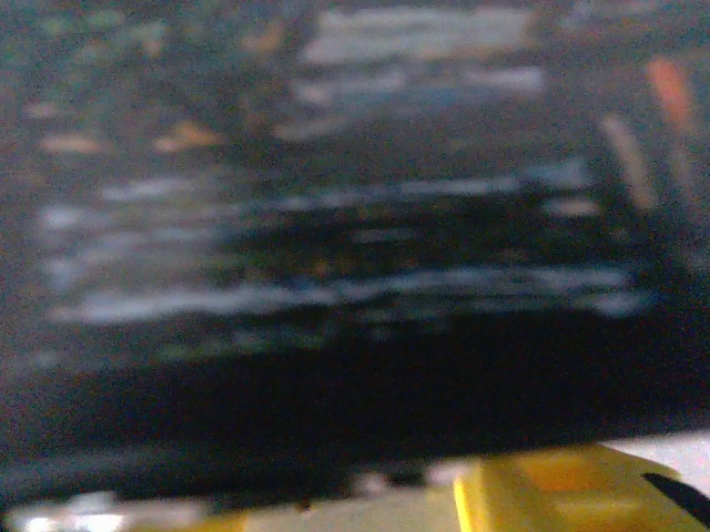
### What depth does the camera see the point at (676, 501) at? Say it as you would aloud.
six centimetres

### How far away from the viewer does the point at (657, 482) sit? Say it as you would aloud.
six centimetres

